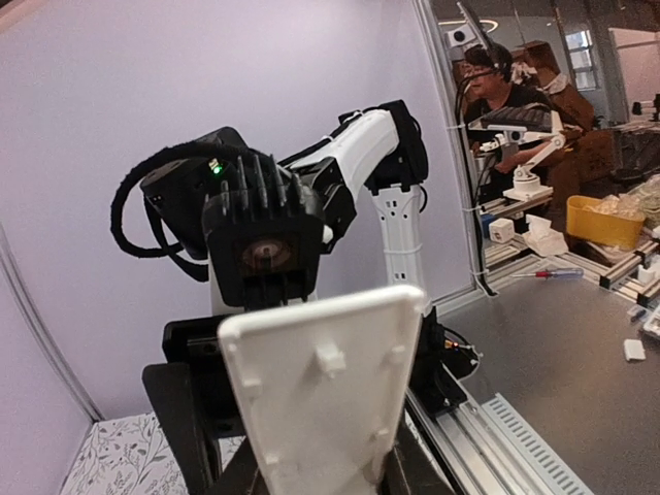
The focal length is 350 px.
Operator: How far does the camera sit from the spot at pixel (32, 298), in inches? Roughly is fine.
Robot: 24 inches
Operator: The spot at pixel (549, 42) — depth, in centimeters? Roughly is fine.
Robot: 293 centimeters
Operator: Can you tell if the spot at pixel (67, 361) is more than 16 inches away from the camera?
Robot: Yep
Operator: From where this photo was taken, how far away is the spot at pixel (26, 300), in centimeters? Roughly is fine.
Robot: 59 centimeters
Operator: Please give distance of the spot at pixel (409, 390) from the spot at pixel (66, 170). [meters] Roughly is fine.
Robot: 0.78 meters
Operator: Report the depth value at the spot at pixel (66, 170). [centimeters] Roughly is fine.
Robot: 57 centimeters
